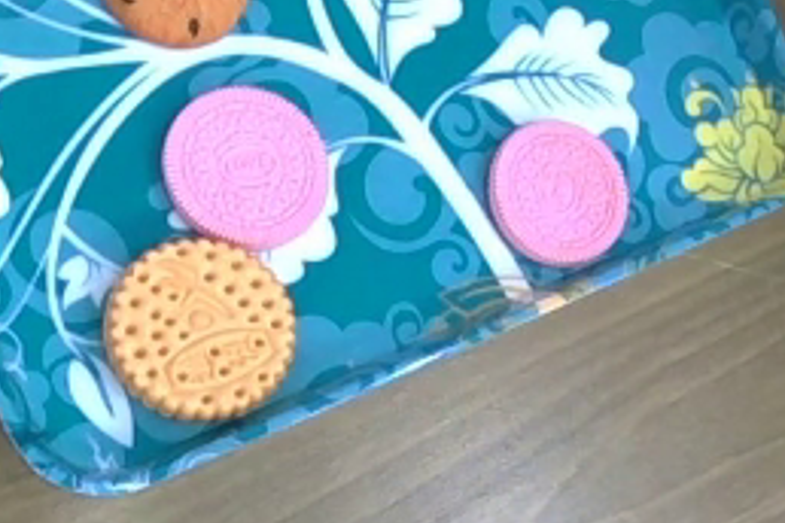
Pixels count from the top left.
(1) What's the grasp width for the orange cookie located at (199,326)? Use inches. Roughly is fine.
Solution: approx. 2 inches
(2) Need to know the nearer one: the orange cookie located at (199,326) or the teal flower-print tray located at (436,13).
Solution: the orange cookie
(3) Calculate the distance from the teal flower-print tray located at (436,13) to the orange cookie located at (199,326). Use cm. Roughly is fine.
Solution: approx. 12 centimeters
